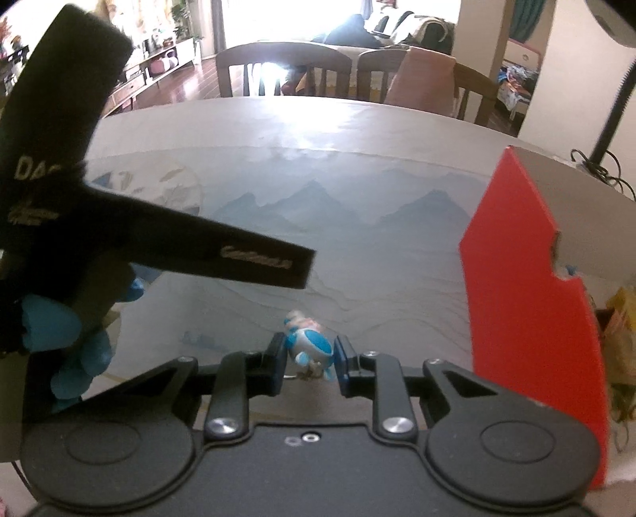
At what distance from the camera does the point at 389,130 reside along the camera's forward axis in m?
0.363

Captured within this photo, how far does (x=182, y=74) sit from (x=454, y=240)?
13.347ft

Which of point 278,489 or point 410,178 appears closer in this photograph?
point 278,489

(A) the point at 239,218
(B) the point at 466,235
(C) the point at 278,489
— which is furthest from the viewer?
(A) the point at 239,218

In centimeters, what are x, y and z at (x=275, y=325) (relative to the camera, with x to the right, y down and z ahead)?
(-2.4, 3.6, 19.4)

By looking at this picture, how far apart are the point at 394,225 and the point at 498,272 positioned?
0.105 metres

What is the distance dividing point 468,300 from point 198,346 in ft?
0.654

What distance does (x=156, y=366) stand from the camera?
173mm

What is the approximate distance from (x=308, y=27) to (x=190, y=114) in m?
3.582

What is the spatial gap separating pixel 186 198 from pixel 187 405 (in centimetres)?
24.8

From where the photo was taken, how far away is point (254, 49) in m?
0.696

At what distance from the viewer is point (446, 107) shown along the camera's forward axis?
0.738 meters

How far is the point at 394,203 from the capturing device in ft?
0.886

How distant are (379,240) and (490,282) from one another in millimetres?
98

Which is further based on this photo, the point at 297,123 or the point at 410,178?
the point at 297,123

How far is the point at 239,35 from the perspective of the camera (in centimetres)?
324.8

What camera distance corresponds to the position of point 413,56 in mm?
648

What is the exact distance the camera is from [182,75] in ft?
9.590

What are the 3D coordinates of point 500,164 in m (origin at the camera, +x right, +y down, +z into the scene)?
(0.137, -0.077, 0.174)

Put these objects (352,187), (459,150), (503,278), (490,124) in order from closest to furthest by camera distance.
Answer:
(503,278) < (352,187) < (459,150) < (490,124)

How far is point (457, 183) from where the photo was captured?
0.296m

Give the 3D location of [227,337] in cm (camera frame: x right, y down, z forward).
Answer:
(-5.6, 4.4, 18.8)

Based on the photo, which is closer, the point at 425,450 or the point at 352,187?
the point at 425,450
